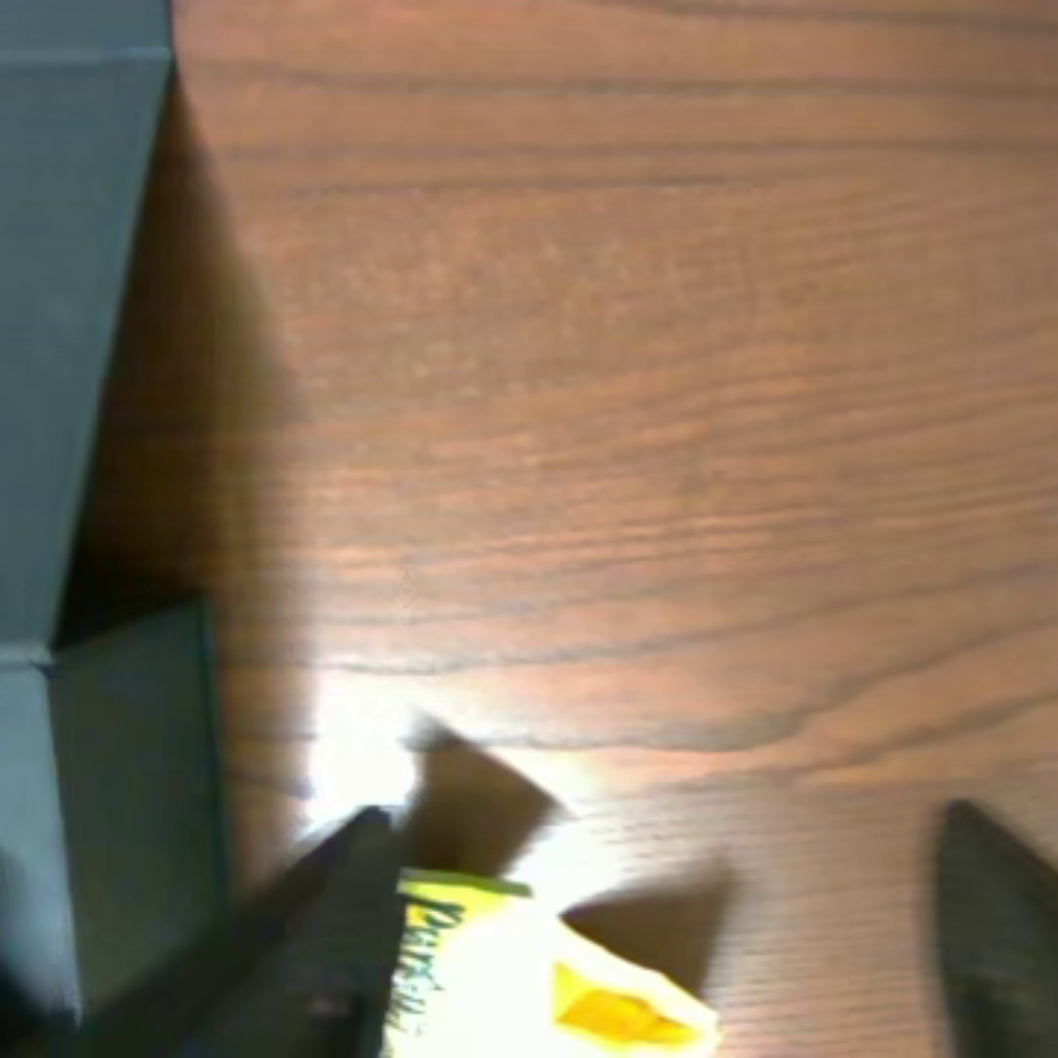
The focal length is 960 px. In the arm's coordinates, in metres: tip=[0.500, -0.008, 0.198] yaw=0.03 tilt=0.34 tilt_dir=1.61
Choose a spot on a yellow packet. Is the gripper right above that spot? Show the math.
Yellow packet: at (506, 985)
Where the gripper would land: (659, 578)
Offset right in the image ≈ -0.051 m
Offset up in the image ≈ -0.140 m
Image right, in the arm's axes = (cos(yaw), sin(yaw)) = (cos(0.03), sin(0.03)) = (1.000, 0.030)
Image up, in the arm's axes = (-sin(yaw), cos(yaw)) = (-0.030, 1.000)
Move = offset right * image right + offset up * image up = -0.051 * (1.000, 0.030) + (-0.140) * (-0.030, 1.000) = (-0.047, -0.142) m
Target = tip + move = (0.500, -0.008) + (-0.047, -0.142) = (0.453, -0.150) m
Distance to move = sqrt((-0.047)^2 + (-0.142)^2) = 0.150 m
Lined up (within 0.02 m)? 0.150 >= 0.02, so no
